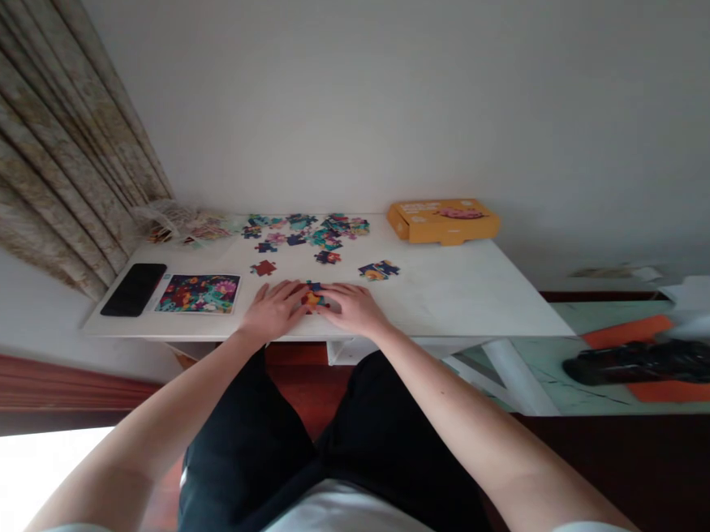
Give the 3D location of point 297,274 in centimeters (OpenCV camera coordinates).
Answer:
(-12.9, 2.6, 55.0)

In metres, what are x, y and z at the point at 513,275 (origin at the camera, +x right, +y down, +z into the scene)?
(0.330, 0.024, 0.667)

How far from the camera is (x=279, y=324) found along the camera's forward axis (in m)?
0.424

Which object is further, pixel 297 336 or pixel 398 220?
pixel 398 220

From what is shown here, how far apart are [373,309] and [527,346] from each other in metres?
0.609

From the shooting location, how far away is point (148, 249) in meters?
0.512

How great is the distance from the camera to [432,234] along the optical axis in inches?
26.69

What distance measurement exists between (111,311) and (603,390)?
115.7cm

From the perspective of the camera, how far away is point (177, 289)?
0.464m

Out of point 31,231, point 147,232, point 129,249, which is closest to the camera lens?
point 31,231

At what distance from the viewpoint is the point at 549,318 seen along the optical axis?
584 mm

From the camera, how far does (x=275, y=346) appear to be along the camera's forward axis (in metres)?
1.090

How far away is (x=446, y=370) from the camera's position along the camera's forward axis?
0.392 meters

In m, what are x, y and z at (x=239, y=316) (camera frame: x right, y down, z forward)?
(-0.225, 0.132, 0.457)

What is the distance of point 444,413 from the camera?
0.357m

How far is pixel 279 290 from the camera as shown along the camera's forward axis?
473 millimetres

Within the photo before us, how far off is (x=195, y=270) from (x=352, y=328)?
1.242 feet

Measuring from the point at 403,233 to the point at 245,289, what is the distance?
16.86 inches

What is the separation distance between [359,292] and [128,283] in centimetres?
49.3

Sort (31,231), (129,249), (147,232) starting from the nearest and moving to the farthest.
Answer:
(31,231) < (129,249) < (147,232)

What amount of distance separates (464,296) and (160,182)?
0.766 meters

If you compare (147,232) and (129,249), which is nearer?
(129,249)
